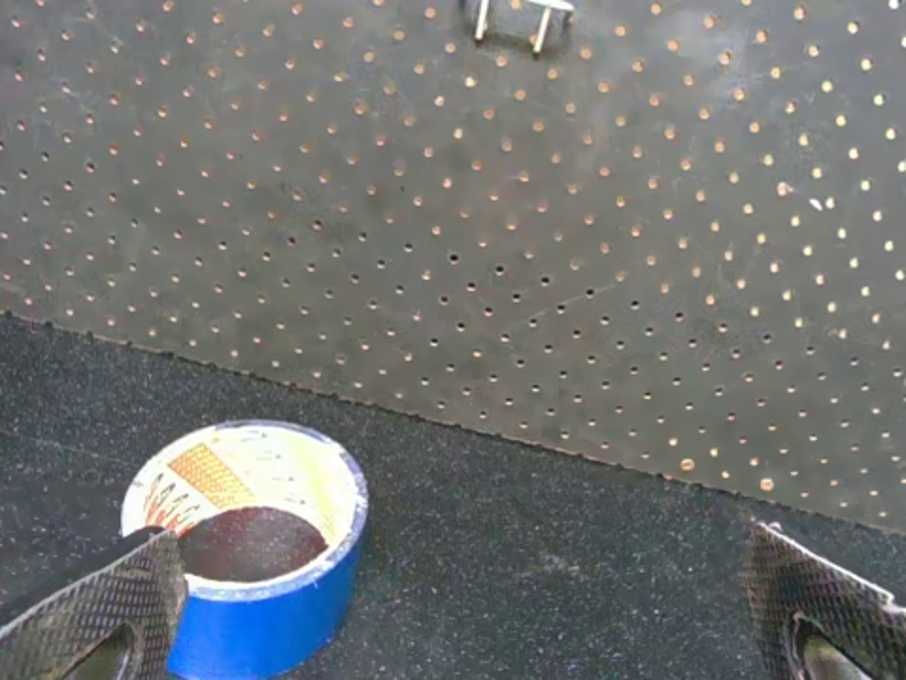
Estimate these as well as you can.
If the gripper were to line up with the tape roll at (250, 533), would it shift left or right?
Left

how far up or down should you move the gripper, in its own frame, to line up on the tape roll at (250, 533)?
Down: 13.5 centimeters

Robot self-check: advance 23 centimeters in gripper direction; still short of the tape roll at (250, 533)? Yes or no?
No

